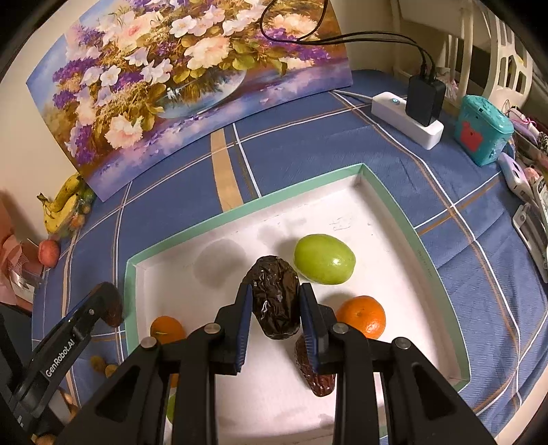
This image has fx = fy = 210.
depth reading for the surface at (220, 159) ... 28.2 cm.
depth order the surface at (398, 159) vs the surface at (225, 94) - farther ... The surface at (225, 94).
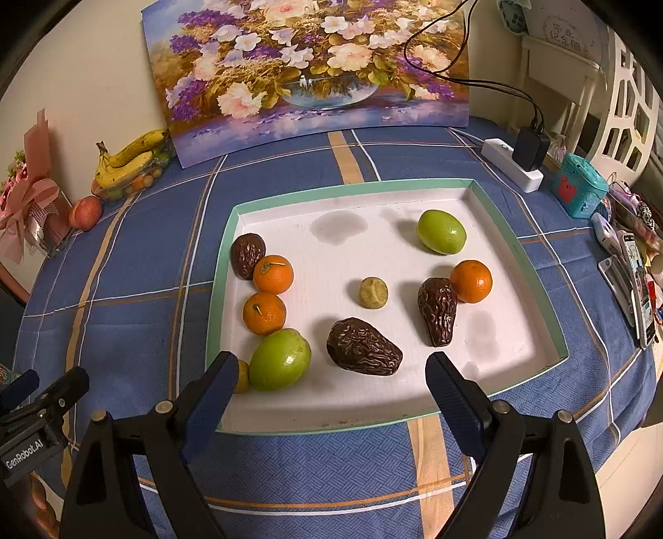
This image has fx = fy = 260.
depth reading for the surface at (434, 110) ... 37.4 cm.
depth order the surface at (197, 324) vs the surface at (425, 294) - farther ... The surface at (197, 324).
